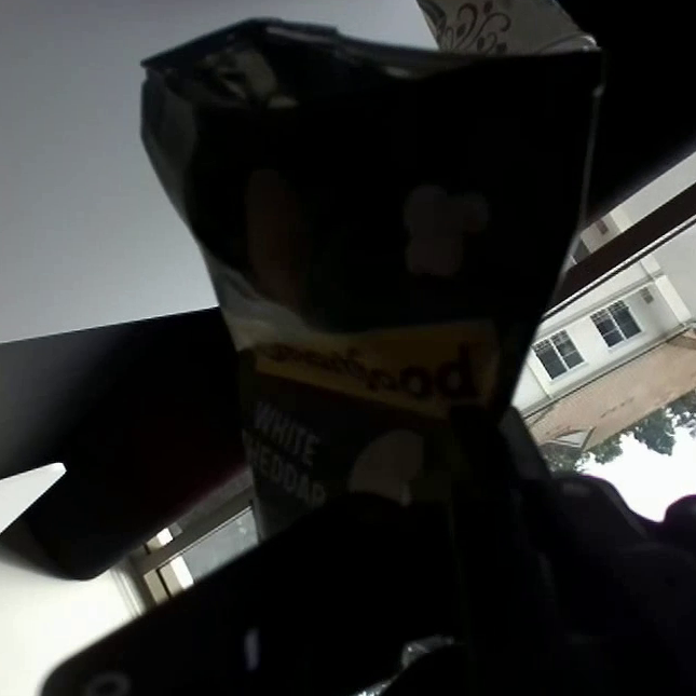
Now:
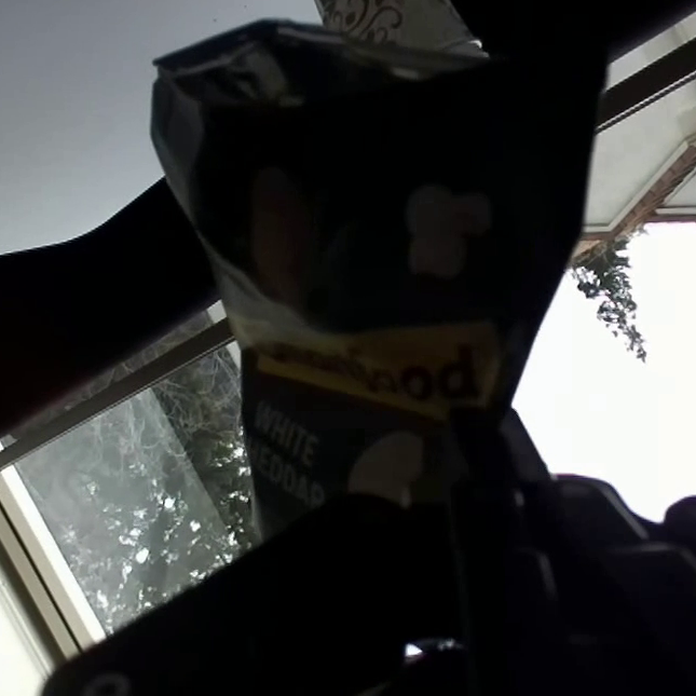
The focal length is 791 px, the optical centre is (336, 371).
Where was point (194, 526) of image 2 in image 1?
hidden
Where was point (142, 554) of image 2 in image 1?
hidden
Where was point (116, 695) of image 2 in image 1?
on the gripper
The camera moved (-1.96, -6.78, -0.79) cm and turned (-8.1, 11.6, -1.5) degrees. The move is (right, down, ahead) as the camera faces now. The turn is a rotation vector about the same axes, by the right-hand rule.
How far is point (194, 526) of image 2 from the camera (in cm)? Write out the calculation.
In image 1: hidden, so can't triangulate
Estimated depth ≈ 240.1 cm
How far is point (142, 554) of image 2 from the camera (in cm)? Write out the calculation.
In image 1: hidden, so can't triangulate
Estimated depth ≈ 245.6 cm
